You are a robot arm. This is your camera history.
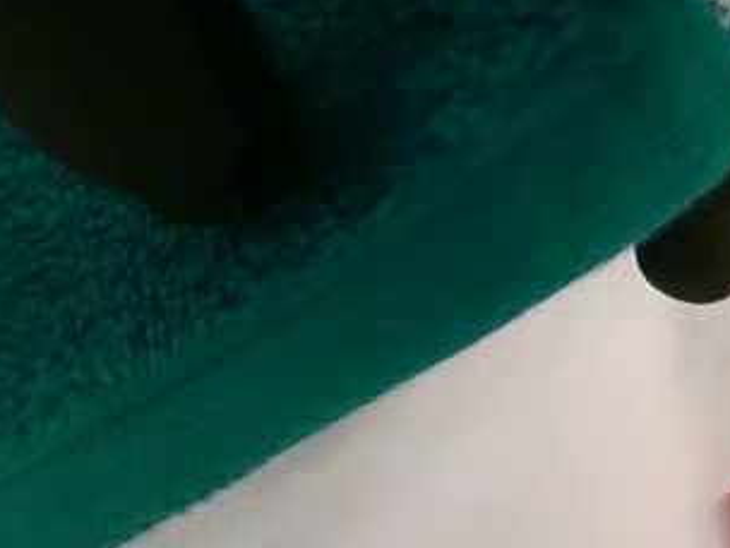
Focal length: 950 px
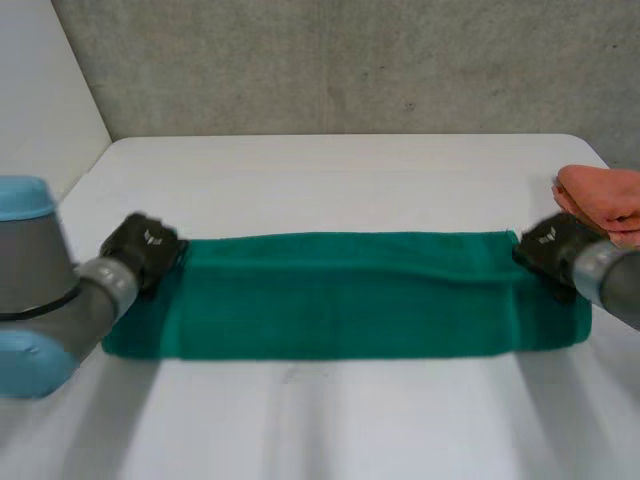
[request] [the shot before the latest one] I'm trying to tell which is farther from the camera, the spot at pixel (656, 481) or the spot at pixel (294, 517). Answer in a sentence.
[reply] The spot at pixel (656, 481), it's more distant.
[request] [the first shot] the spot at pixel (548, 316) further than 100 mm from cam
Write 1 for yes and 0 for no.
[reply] 1
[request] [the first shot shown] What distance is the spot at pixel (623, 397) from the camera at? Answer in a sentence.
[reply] It's about 290 mm away.
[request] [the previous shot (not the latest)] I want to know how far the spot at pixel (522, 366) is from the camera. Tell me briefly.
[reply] 267 mm or so.
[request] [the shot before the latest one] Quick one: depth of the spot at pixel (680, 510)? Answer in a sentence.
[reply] I'd estimate 293 mm.
